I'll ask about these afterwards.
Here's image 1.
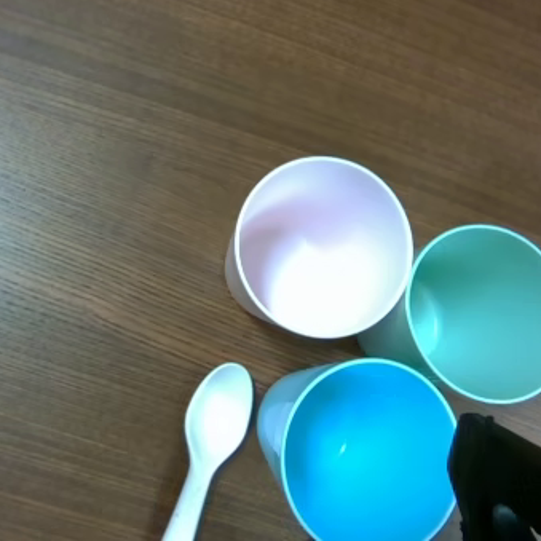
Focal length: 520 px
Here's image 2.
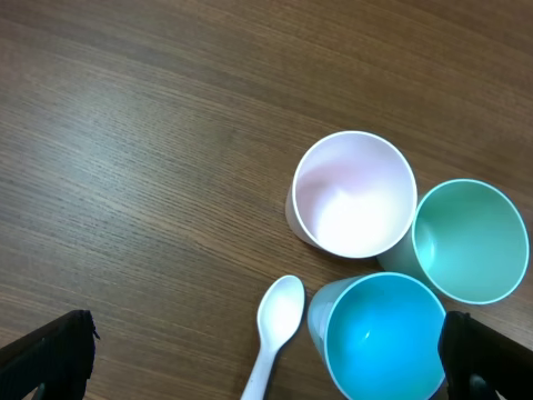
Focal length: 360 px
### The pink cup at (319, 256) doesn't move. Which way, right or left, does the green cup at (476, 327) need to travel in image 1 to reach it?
left

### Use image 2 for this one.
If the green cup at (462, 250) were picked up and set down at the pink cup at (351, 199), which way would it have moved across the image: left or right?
left

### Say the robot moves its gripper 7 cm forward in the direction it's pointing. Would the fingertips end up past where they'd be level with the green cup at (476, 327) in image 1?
no

